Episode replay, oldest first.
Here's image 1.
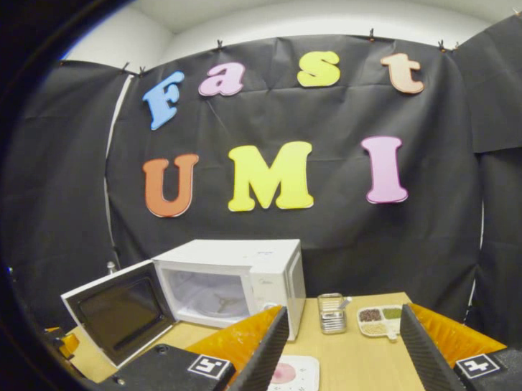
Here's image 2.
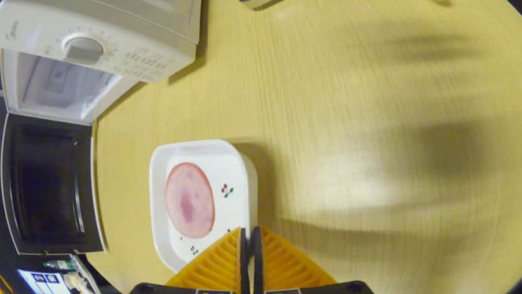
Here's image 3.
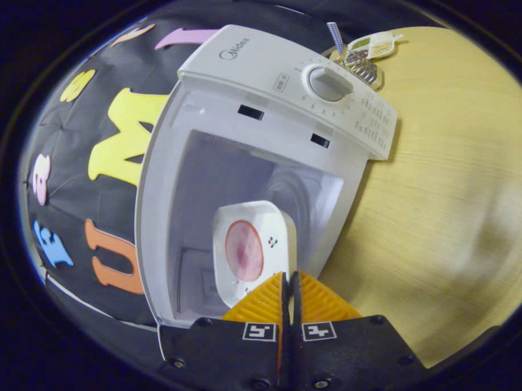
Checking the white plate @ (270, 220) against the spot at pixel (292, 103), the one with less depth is the spot at pixel (292, 103).
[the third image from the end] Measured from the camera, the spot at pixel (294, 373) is 36.0 cm away.
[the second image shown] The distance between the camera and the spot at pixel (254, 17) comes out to 19.9 cm.
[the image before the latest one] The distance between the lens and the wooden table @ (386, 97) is 13.4 cm.
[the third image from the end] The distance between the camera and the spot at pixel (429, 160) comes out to 73.9 cm.
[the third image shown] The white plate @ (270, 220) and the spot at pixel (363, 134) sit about 13.2 cm from each other.
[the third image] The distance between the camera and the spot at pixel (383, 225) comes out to 17.5 cm.
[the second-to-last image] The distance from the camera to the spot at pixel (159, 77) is 23.1 cm.
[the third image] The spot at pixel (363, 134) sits 14.1 cm from the camera.
